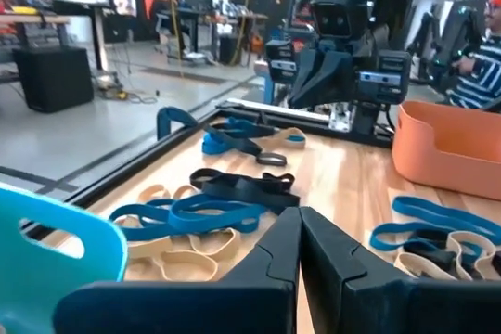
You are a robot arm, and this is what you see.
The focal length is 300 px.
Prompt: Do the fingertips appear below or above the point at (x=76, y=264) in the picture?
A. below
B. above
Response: B. above

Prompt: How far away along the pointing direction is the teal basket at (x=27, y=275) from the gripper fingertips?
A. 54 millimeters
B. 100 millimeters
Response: B. 100 millimeters

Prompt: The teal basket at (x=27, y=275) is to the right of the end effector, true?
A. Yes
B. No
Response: B. No

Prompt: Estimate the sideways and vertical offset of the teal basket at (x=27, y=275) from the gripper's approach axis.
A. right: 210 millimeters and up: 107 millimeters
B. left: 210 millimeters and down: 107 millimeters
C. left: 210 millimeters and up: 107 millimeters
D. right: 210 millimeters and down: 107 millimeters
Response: B. left: 210 millimeters and down: 107 millimeters

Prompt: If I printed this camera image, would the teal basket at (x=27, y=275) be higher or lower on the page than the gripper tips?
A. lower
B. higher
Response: A. lower

